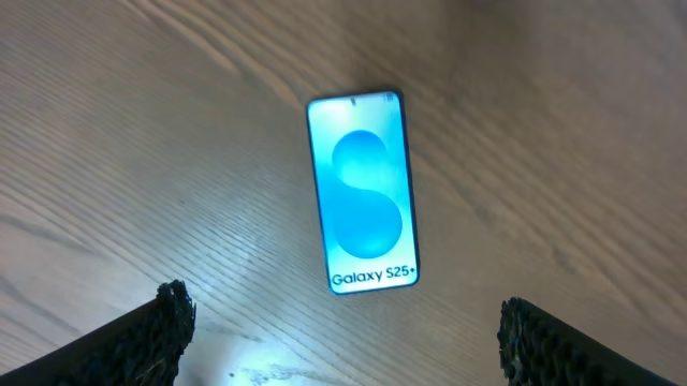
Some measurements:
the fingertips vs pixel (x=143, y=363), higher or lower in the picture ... higher
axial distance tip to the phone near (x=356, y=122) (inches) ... 8
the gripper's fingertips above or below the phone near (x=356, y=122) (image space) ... below
